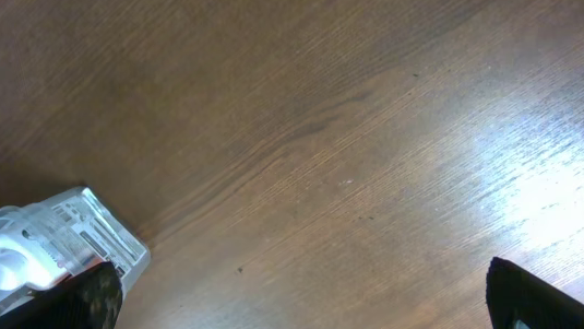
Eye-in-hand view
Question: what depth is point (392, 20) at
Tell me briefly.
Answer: Close to 12.4 inches.

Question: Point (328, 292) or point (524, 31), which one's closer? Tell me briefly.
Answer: Looks like point (524, 31).

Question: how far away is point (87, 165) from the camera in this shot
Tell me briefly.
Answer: 14.6 inches from the camera.

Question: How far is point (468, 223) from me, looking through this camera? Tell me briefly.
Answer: 14.2 inches from the camera.

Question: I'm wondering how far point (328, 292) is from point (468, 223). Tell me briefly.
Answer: Around 6.5 inches, point to point.

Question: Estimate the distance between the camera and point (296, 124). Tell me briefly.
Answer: Roughly 13.6 inches from the viewpoint.

